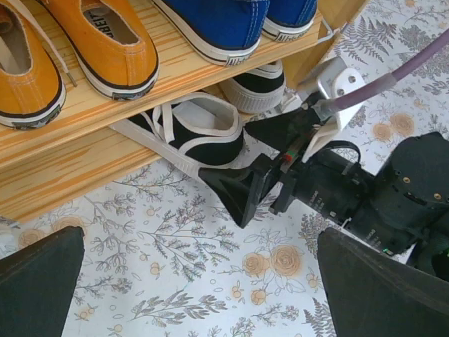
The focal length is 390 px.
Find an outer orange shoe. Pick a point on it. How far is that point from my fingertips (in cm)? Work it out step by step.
Where the fingertips would meet: at (198, 235), depth ≈ 14.9 cm
Outer orange shoe: at (116, 51), depth ≈ 28.5 cm
Forward = object depth − fingertip depth = 28.5 − 14.9 = 13.6 cm
Right of the fingertips ≈ -6.4 cm
Down from the fingertips ≈ -11.8 cm
Total distance = √(forward² + right² + down²) = √(13.6² + (-6.4)² + (-11.8)²) = 19.1 cm
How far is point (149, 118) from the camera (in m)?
0.422
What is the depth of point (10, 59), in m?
0.289
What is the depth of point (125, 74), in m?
0.303
